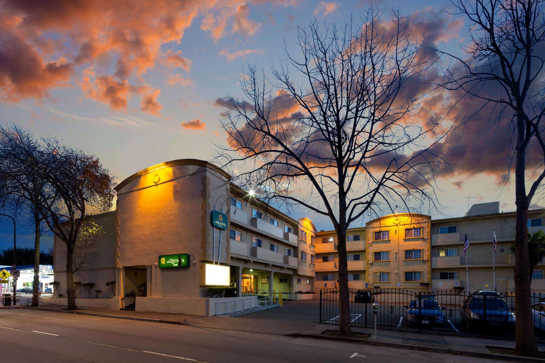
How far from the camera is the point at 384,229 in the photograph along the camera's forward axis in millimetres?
49781

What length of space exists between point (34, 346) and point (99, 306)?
20.1 m

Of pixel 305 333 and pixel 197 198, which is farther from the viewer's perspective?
pixel 197 198

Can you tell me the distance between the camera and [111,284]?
1243 inches

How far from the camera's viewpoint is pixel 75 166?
102ft

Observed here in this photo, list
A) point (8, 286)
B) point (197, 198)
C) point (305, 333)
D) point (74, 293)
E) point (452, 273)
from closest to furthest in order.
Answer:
point (305, 333) < point (197, 198) < point (74, 293) < point (452, 273) < point (8, 286)

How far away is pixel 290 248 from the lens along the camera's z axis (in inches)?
1870

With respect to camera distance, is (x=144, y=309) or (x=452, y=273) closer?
(x=144, y=309)

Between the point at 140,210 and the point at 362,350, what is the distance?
21384 millimetres

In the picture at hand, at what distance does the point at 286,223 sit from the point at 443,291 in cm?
2028

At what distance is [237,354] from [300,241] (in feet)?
125

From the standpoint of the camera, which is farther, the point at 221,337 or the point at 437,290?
the point at 437,290

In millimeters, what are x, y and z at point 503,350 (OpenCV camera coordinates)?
(8155, 5962, 13531)

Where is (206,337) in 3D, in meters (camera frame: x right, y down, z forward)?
(-2.67, 6.27, 15.44)

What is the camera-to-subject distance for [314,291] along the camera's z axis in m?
55.7

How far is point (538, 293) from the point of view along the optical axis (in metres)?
40.2

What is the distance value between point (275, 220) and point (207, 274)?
57.4 feet

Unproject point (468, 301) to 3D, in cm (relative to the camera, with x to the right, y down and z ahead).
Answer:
(1033, 632, 2020)

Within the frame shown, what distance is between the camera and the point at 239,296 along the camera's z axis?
28609 mm

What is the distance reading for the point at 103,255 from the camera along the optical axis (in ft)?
109

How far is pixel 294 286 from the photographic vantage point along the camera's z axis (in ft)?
154

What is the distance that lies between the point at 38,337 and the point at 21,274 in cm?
5969

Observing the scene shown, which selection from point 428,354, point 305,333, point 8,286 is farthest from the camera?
point 8,286
